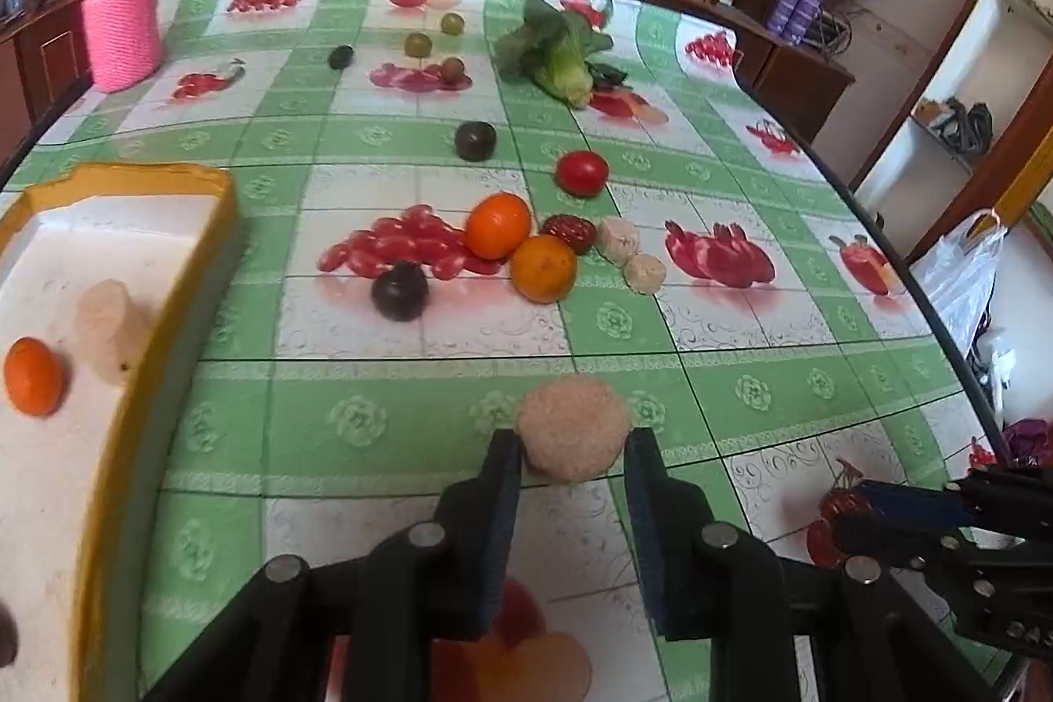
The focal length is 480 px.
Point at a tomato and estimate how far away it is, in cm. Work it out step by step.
Pixel: (582, 173)
Edge pixels: (554, 174), (609, 174)
Apparent size = 609 - 554 = 55 px
Real size ≈ 3.4 cm
Distance = focal length × real size / apparent size = 480 × 3.4 / 55 = 29.7 cm
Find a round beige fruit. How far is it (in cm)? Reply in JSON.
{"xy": [574, 426], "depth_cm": 12.1}
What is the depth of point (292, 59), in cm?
33.3
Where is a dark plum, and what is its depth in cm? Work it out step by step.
Pixel: (400, 290)
Edge pixels: (389, 268), (414, 320)
Apparent size = √((414 - 389)² + (320 - 268)²) = 58 px
Real size ≈ 2.5 cm
Distance = focal length × real size / apparent size = 480 × 2.5 / 58 = 20.7 cm
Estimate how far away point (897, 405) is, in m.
0.271
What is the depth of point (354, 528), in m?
0.146
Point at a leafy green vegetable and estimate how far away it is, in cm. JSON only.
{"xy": [562, 54], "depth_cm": 36.6}
